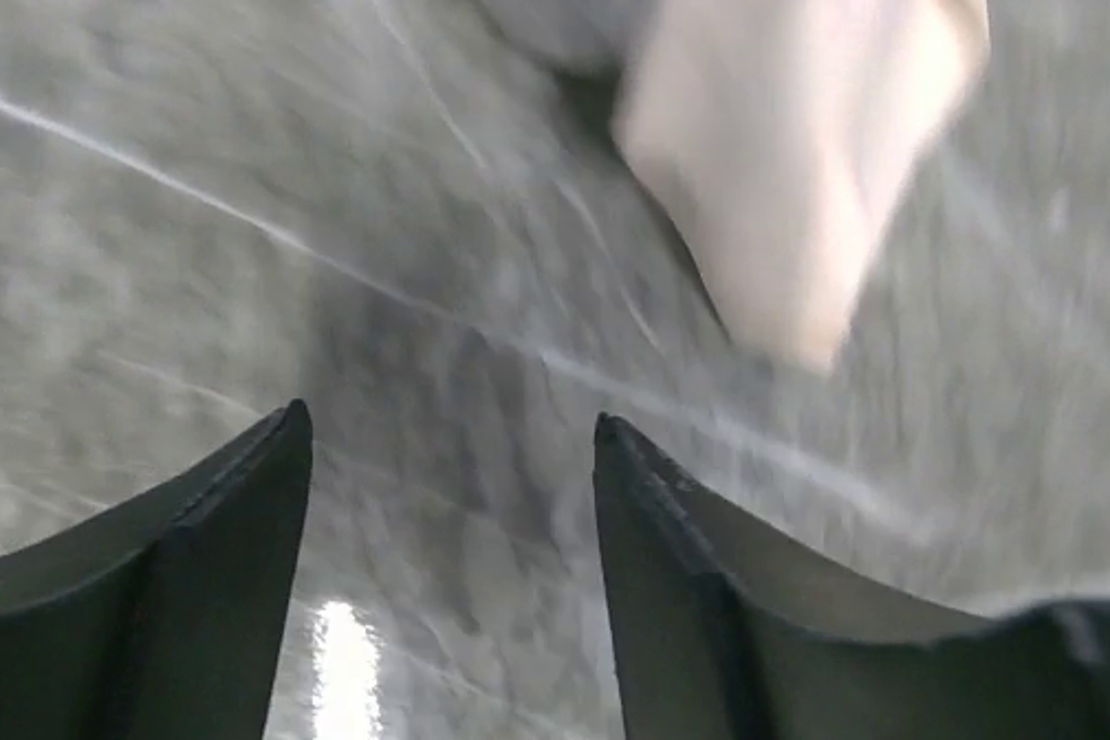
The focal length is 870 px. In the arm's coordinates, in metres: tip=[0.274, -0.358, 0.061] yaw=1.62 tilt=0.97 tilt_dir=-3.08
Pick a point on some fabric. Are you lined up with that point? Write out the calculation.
Fabric: at (813, 40)
Going straight down, the gripper lands at: (463, 426)
Error right in the picture ≈ 0.066 m
Error up in the picture ≈ 0.075 m
Picture right, in the arm's axes = (cos(yaw), sin(yaw)) = (cos(1.62), sin(1.62)) = (-0.049, 0.999)
Picture up, in the arm's axes = (-sin(yaw), cos(yaw)) = (-0.999, -0.049)
Move = error right × picture right + error up × picture up = 0.066 × (-0.049, 0.999) + 0.075 × (-0.999, -0.049) = (-0.078, 0.062) m
New position = tip + move = (0.274, -0.358) + (-0.078, 0.062) = (0.196, -0.296) m
Length of the move = √((-0.078)² + 0.062²) = 0.100 m
Lined up (within 0.02 m)? 0.100 ≥ 0.02, so no
